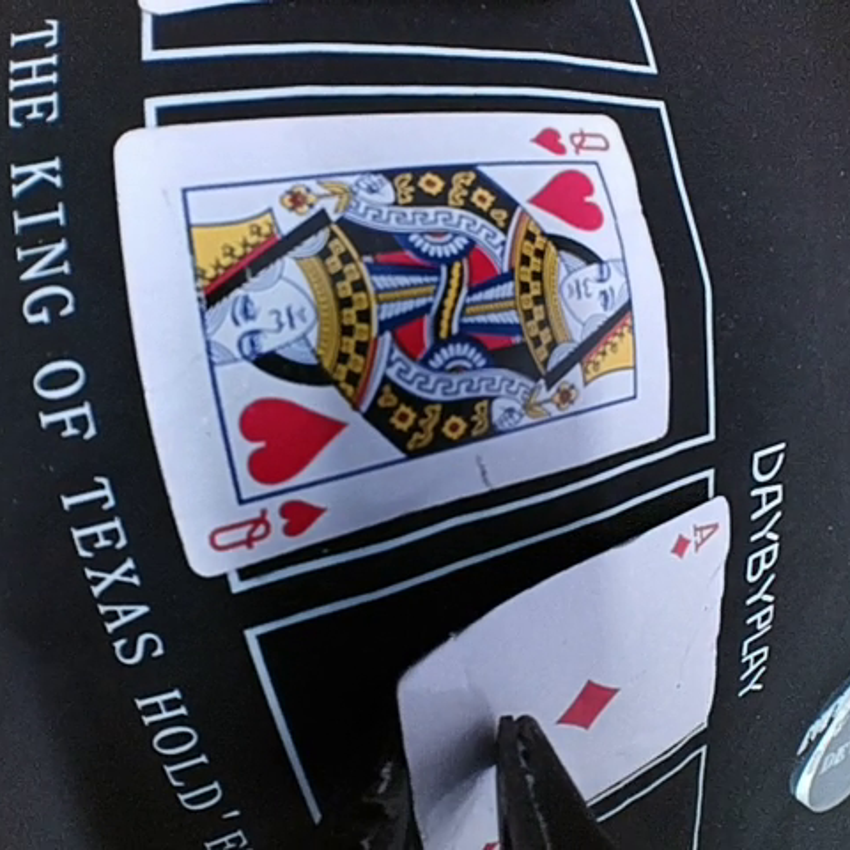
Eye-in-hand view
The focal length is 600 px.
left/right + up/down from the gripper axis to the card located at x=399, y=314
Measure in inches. left by 0.3 inches and up by 2.7 inches
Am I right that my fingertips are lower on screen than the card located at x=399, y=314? yes
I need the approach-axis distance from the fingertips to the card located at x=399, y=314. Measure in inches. 0.8 inches
